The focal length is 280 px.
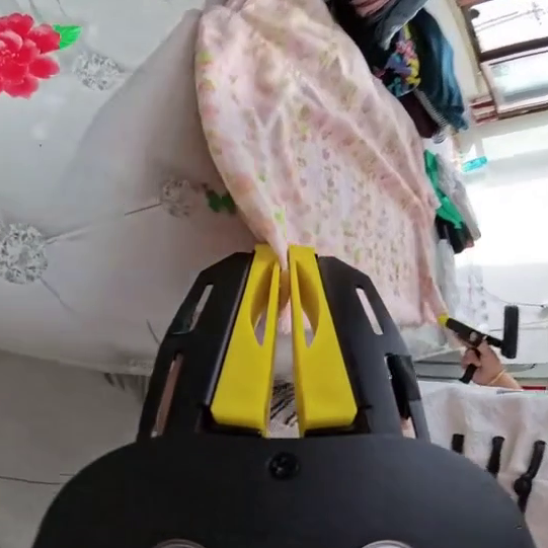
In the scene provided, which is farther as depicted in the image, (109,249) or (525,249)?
(525,249)

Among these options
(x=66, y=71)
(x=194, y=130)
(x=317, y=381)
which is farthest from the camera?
(x=194, y=130)

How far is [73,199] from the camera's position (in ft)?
0.46

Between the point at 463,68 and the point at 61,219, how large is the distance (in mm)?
2434

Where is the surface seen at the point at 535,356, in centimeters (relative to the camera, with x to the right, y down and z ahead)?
(170.7, 59.8, 135.0)

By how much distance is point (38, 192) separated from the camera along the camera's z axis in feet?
0.41

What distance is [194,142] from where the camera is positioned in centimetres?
20.7

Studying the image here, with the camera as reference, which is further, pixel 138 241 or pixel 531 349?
pixel 531 349

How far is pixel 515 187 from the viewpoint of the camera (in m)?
1.57

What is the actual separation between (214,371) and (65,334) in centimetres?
13.1

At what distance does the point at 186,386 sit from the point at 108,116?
0.18 metres

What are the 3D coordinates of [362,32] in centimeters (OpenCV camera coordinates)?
(18.7, -51.7, 45.6)

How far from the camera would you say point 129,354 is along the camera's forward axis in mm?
176

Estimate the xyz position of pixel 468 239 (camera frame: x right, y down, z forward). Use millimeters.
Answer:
(676, -107, 843)

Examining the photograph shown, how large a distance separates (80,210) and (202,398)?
14.1cm

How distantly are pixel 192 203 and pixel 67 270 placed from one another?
3.98 inches

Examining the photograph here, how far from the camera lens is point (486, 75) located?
4.702ft

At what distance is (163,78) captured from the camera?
0.19m

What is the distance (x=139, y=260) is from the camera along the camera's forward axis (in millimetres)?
172

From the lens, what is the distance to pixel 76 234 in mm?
143

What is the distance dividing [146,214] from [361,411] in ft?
0.56

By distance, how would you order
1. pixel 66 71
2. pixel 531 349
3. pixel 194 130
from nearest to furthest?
pixel 66 71
pixel 194 130
pixel 531 349

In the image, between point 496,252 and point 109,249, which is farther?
point 496,252
